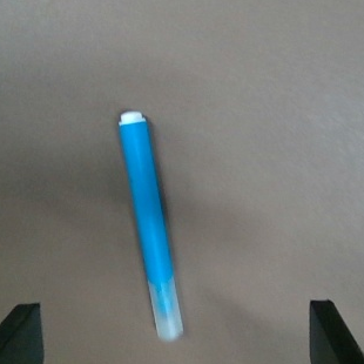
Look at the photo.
- estimated depth of the blue marker at (148,220) (mm): 258
- the blue marker at (148,220) size along longest axis (mm): 136
- the blue marker at (148,220) - width (mm): 16
